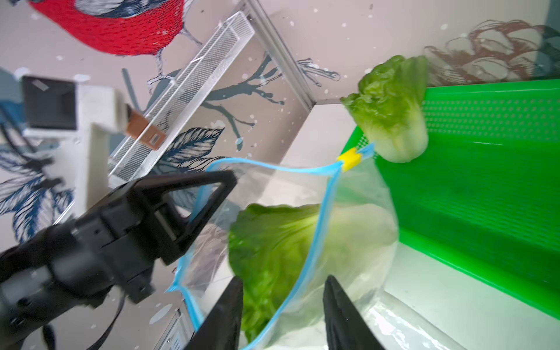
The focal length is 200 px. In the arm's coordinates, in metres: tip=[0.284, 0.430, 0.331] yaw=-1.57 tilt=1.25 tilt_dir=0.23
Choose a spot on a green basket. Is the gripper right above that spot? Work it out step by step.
Green basket: at (475, 193)
Going straight down, the gripper lands at: (401, 336)
Offset right in the picture ≈ 0.176 m
Offset up in the picture ≈ 0.169 m
Picture right, in the arm's axes = (cos(yaw), sin(yaw)) = (cos(-1.57), sin(-1.57)) = (0.001, -1.000)
Picture up, in the arm's axes = (-sin(yaw), cos(yaw)) = (1.000, 0.001)
Move = offset right * picture right + offset up * picture up = 0.176 * (0.001, -1.000) + 0.169 * (1.000, 0.001) = (0.169, -0.176) m
New position = tip + move = (0.284, 0.430) + (0.169, -0.176) = (0.453, 0.254) m
Distance to move = sqrt(0.169^2 + (-0.176)^2) = 0.244 m
Lined up (within 0.02 m)? 0.244 >= 0.02, so no
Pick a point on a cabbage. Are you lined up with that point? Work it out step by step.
Cabbage: at (383, 108)
Going straight down, the gripper lands at: (401, 336)
Offset right in the picture ≈ 0.098 m, ignoring height (the point only appears left of the landing spot because of the viewpoint)
Offset up in the picture ≈ 0.271 m
Picture right, in the arm's axes = (cos(yaw), sin(yaw)) = (cos(-1.57), sin(-1.57)) = (0.001, -1.000)
Picture up, in the arm's axes = (-sin(yaw), cos(yaw)) = (1.000, 0.001)
Move = offset right * picture right + offset up * picture up = 0.098 * (0.001, -1.000) + 0.271 * (1.000, 0.001) = (0.271, -0.098) m
New position = tip + move = (0.284, 0.430) + (0.271, -0.098) = (0.555, 0.332) m
Distance to move = sqrt(0.271^2 + (-0.098)^2) = 0.288 m
Lined up (within 0.02 m)? 0.288 >= 0.02, so no
